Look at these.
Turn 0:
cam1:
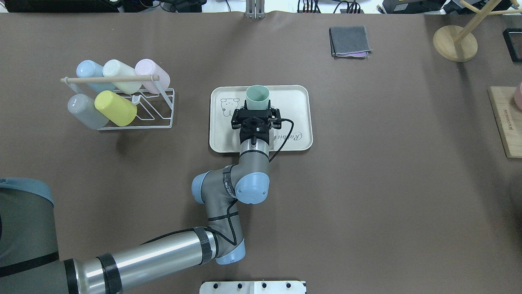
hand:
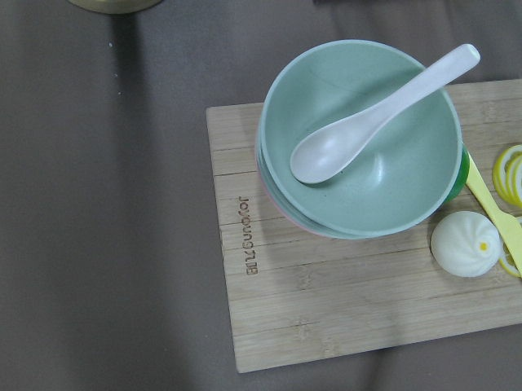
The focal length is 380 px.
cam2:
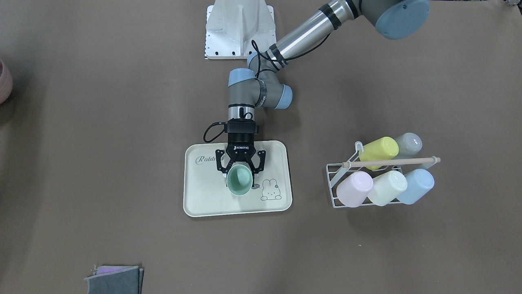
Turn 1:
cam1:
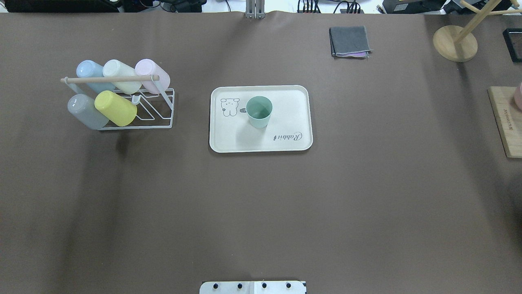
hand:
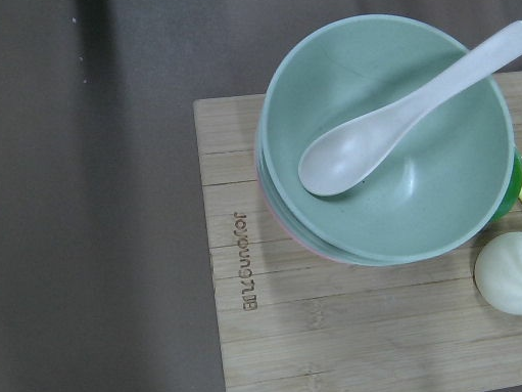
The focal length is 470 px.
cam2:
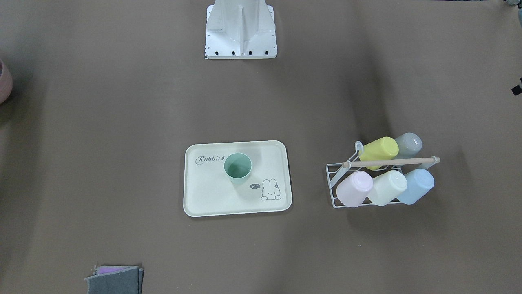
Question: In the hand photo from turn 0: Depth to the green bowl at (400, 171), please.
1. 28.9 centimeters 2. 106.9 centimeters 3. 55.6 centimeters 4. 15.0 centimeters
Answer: 1

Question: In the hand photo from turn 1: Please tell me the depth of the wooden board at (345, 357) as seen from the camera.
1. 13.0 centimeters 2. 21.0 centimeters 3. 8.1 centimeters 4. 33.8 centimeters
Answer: 4

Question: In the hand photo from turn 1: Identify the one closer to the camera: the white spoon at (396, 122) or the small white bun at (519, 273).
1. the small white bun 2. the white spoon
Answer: 2

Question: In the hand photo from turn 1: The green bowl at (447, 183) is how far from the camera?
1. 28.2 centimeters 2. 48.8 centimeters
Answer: 1

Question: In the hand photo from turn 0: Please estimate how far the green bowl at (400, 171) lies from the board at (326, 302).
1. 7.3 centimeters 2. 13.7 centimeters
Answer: 2

